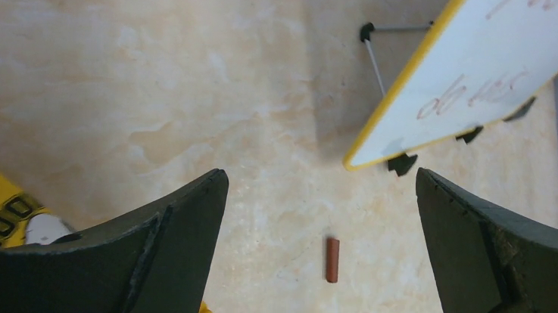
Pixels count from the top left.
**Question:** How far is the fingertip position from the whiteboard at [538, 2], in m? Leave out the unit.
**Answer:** 0.218

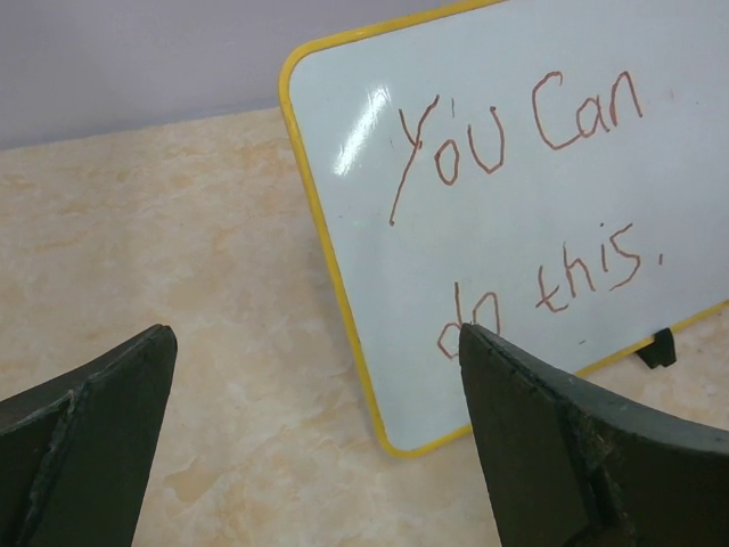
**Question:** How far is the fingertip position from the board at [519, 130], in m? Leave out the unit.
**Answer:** 0.242

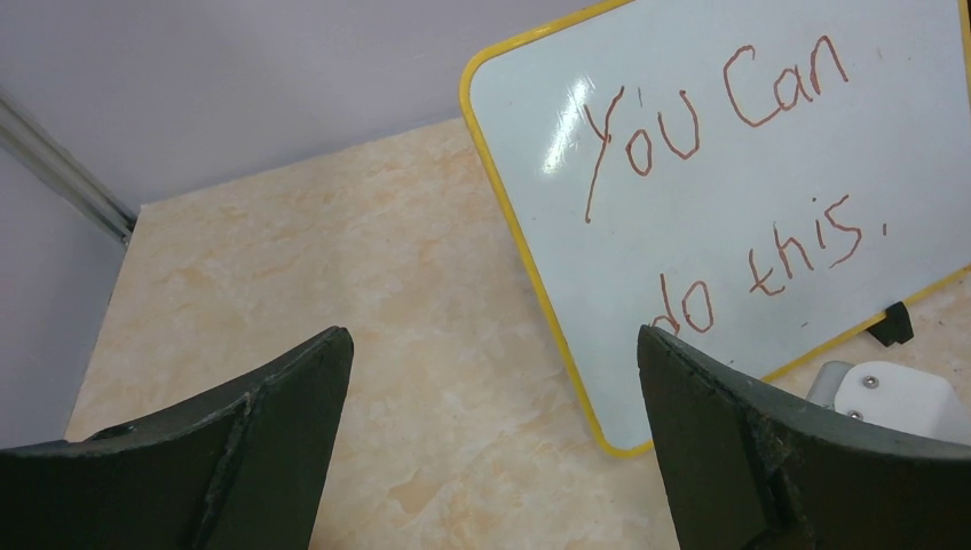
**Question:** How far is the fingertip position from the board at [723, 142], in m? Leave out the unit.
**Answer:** 0.242

